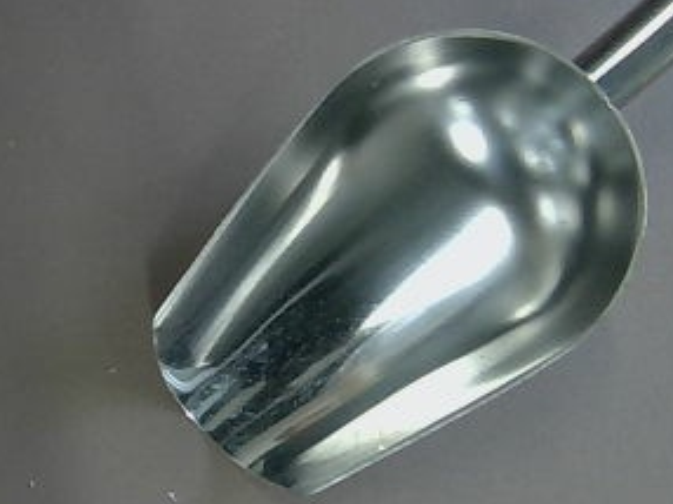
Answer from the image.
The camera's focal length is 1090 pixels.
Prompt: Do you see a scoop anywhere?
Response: Yes.

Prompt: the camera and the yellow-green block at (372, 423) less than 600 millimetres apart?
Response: There isn't a yellow-green block in this view.

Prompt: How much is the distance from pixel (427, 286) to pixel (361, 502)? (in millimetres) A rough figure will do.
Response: Roughly 72 millimetres.

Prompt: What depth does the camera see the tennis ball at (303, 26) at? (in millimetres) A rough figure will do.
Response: There isn't a tennis ball in this view.

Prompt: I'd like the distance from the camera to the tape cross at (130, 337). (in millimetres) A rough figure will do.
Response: The camera can't see the tape cross from here.

